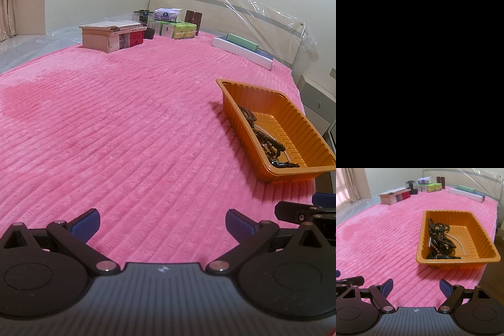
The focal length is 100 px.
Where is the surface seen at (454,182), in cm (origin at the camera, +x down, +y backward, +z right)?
(-126.0, -133.1, 62.2)

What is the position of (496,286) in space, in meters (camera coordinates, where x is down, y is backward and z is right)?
(0.311, -0.671, 0.746)

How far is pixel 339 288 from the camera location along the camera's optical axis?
7.9 centimetres

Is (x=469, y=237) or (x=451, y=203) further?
(x=451, y=203)

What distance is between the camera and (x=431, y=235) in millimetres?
310

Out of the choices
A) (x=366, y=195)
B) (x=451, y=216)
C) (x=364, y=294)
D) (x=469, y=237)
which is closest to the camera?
(x=364, y=294)

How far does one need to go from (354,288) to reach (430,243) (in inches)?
9.25

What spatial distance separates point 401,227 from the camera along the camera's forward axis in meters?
0.40

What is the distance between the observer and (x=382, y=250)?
12.26 inches

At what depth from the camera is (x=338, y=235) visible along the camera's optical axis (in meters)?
0.44

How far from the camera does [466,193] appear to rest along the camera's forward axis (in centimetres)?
71.8

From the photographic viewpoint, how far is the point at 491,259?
7.09 inches

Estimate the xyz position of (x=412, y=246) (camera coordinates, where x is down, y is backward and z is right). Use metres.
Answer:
(-0.019, -0.312, -0.023)

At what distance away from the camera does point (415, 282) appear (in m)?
0.22

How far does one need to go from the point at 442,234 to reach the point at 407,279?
19.1 cm

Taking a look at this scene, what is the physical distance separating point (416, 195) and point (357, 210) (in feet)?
2.02

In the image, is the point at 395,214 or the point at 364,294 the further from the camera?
the point at 395,214

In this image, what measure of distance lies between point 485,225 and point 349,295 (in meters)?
0.53

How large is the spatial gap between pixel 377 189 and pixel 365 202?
1.058ft

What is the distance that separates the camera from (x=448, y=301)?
0.221ft

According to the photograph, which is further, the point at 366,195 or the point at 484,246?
the point at 366,195

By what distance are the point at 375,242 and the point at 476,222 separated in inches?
15.05

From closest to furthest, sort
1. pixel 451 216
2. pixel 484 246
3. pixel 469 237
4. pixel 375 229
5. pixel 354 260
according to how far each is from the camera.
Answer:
pixel 484 246
pixel 354 260
pixel 469 237
pixel 451 216
pixel 375 229
